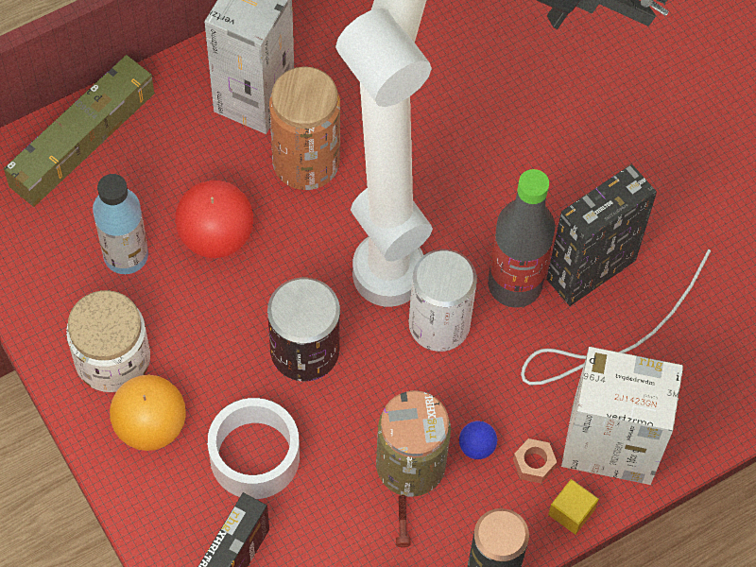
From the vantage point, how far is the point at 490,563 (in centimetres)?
199.8

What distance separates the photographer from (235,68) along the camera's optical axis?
2225 mm

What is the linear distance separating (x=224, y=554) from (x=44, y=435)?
2.786 feet

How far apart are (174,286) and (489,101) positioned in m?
0.419

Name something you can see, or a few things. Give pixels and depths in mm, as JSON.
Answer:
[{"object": "jar", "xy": [108, 340], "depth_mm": 2111}, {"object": "box", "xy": [600, 234], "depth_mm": 2113}]

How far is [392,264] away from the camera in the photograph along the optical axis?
2178mm

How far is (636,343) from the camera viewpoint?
2.223 metres

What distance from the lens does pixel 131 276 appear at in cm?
224.8

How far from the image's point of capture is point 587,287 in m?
2.229

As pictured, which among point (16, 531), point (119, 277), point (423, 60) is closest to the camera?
point (423, 60)

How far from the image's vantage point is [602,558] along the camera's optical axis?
2.767 meters

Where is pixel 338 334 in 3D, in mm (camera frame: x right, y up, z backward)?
(-41, -53, -2153)

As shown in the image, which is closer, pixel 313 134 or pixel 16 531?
pixel 313 134

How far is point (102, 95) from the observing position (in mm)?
2293

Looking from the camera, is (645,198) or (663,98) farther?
(663,98)

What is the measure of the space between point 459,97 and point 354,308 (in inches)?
11.38

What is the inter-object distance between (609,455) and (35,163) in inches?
27.38

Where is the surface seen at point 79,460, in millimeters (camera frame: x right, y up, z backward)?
(-310, -184, -2157)
